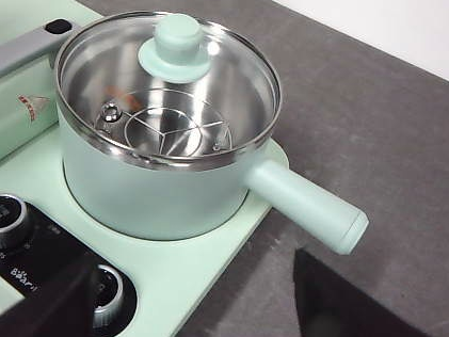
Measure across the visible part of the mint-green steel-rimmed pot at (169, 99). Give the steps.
Actual size ≈ 15.8 cm
Opposite edges: (205, 231), (220, 26)
Size in the image = √((220 - 205)² + (231 - 26)²) = 206 px
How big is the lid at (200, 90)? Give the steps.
Actual size ≈ 15.2 cm
Opposite edges: (58, 87), (280, 93)
Size in the image = √((280 - 58)² + (93 - 87)²) = 222 px
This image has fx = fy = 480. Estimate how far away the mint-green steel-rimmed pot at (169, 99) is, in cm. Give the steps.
Depth = focal length · actual size / size in the image = 480 · 15.8 / 206 = 36.8 cm
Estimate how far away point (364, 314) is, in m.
0.088
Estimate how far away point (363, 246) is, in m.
0.440
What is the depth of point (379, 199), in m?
0.483
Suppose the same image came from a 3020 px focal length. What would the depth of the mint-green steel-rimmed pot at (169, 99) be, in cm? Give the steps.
Depth = focal length · actual size / size in the image = 3020 · 15.8 / 206 = 231.6 cm
